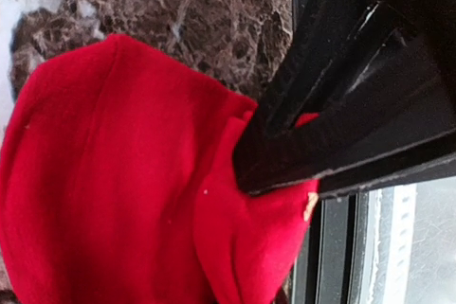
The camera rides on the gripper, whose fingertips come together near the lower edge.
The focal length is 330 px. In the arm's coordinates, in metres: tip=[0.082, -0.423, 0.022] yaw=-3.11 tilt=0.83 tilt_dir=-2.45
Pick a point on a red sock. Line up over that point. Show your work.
Red sock: pixel (109, 203)
Spot straight below the gripper: (228, 287)
Offset right in the image ≈ -0.038 m
Offset up in the image ≈ 0.033 m
Image right, in the arm's axes = (cos(yaw), sin(yaw)) = (cos(-3.11), sin(-3.11)) = (-1.000, -0.032)
Image up, in the arm's axes = (-sin(yaw), cos(yaw)) = (0.032, -1.000)
Move = offset right × image right + offset up × image up = -0.038 × (-1.000, -0.032) + 0.033 × (0.032, -1.000) = (0.039, -0.032) m
Target = tip + move = (0.082, -0.423) + (0.039, -0.032) = (0.121, -0.455) m
Distance to move = √(0.039² + (-0.032)²) = 0.050 m
Lined up already (within 0.02 m)? 0.050 ≥ 0.02, so no
